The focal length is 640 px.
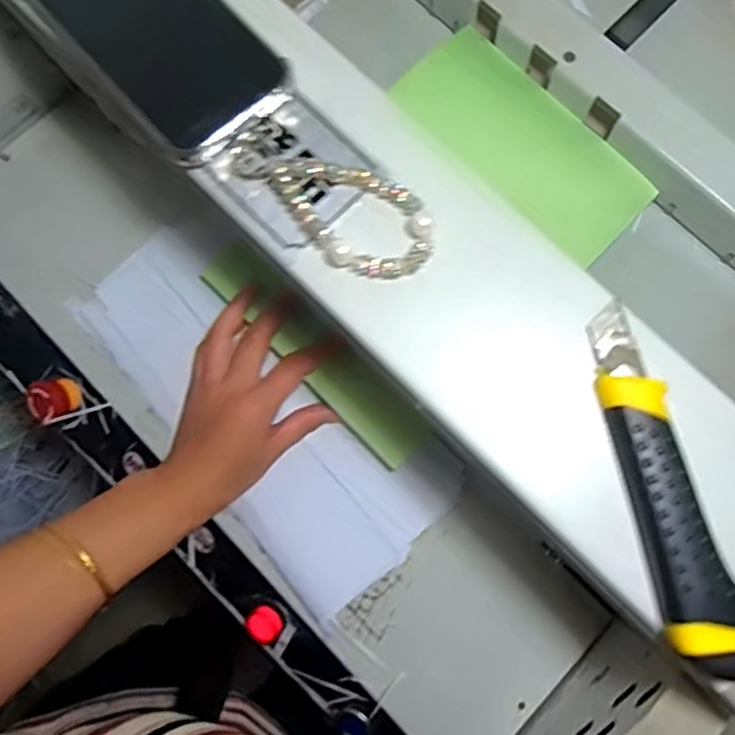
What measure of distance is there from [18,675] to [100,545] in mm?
71

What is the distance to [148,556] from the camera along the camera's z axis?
0.436 meters

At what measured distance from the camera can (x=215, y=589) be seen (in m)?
0.559

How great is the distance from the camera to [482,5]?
470 mm

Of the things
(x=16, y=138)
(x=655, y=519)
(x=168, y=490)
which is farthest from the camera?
(x=16, y=138)

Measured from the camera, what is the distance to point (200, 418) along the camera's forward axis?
0.473 metres

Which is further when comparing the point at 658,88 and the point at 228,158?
the point at 658,88

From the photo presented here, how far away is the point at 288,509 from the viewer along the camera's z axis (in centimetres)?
49.4

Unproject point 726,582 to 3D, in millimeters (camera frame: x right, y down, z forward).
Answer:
(151, 89, 260)

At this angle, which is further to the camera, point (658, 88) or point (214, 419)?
point (658, 88)

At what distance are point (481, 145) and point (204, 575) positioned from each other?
412mm

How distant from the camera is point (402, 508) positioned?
48.6cm

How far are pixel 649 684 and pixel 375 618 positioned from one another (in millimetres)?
191

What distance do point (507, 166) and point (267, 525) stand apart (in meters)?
0.325

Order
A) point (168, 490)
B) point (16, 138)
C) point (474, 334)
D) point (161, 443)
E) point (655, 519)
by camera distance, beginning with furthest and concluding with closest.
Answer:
1. point (16, 138)
2. point (161, 443)
3. point (168, 490)
4. point (474, 334)
5. point (655, 519)

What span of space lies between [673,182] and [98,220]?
492 millimetres

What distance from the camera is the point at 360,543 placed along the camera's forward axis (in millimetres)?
487

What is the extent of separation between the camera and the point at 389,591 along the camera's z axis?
48.2cm

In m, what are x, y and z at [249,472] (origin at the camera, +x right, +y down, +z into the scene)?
(-0.078, 0.070, 0.467)

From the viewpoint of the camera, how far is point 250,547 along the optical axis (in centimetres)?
49.5

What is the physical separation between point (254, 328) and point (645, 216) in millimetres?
330

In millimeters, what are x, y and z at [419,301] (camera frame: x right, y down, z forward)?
(27, -33, 311)

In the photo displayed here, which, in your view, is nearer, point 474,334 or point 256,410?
point 474,334
